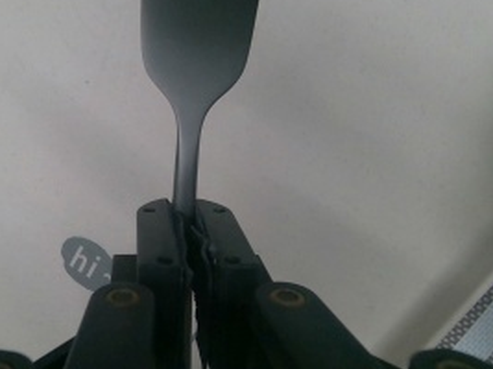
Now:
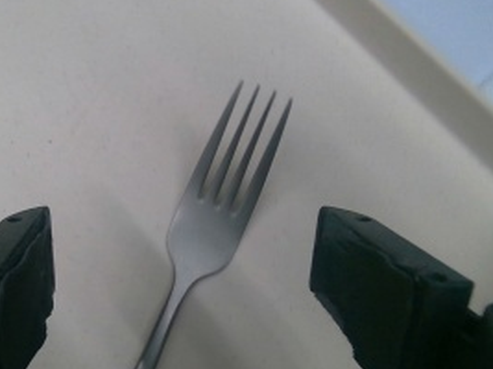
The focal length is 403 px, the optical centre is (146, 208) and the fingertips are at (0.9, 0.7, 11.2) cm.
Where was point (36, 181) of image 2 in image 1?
[86, 119]
